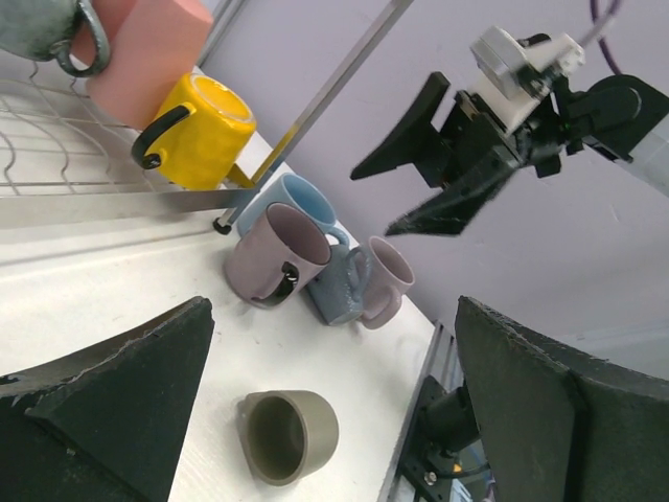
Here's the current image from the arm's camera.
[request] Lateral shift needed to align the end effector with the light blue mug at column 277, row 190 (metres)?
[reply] Left 0.07 m.
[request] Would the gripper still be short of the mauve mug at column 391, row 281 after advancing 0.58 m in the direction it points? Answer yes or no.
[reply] No.
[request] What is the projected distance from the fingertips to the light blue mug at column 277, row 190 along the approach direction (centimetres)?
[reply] 29 cm.
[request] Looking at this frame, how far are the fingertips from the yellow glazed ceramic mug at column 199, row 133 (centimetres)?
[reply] 29 cm.
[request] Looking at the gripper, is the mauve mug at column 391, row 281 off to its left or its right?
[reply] Right.
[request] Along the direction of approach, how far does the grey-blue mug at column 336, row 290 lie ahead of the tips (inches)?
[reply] 8 in.
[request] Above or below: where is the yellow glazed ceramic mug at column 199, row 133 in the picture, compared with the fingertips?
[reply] Above.
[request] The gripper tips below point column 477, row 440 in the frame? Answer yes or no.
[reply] No.
